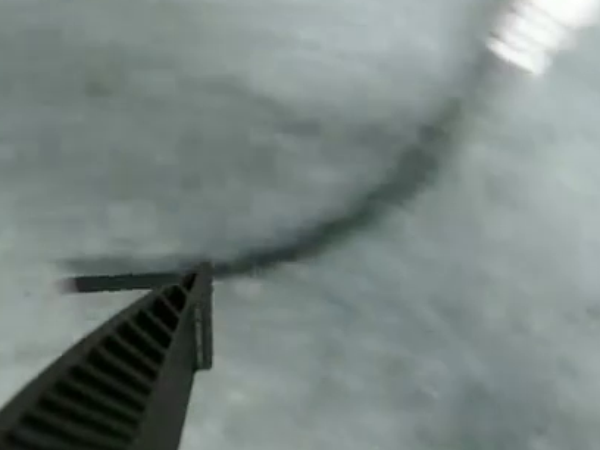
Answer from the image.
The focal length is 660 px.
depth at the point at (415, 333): 16.8 cm.
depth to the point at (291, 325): 16.4 cm.
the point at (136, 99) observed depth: 16.3 cm.
